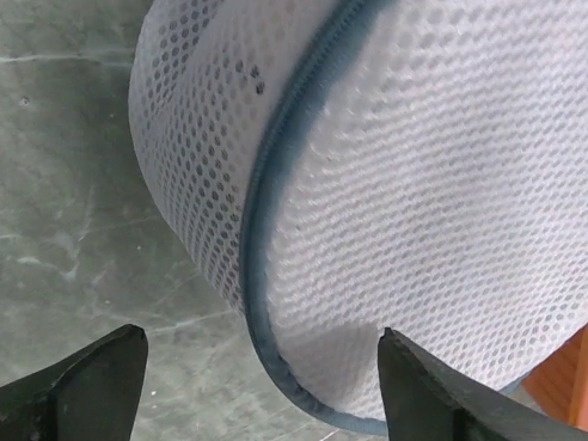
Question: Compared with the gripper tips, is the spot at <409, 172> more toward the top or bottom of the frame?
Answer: top

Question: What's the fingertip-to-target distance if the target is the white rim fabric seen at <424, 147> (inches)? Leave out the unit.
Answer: 2.7

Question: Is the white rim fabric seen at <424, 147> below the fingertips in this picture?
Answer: no

